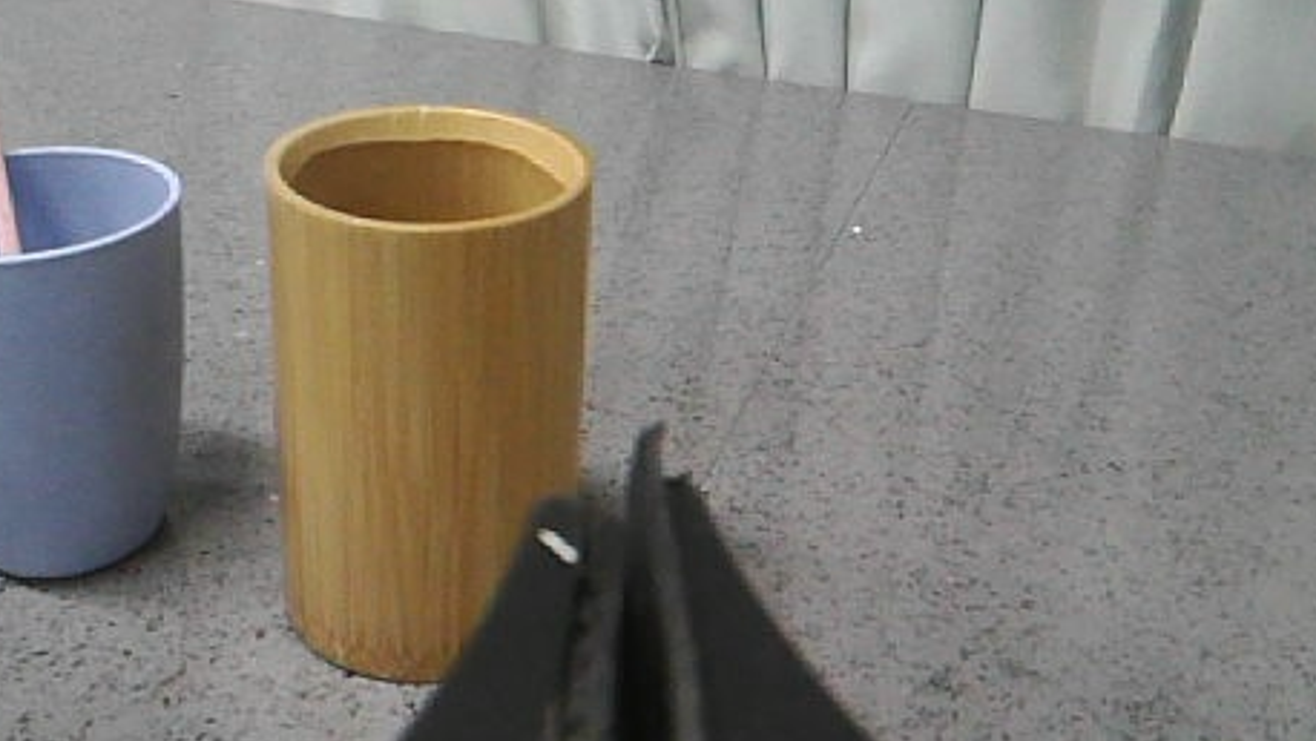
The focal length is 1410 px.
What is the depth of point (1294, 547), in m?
0.437
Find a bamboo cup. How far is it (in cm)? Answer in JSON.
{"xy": [380, 483], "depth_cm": 34.2}
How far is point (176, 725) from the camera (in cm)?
35.1
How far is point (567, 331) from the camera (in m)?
0.349
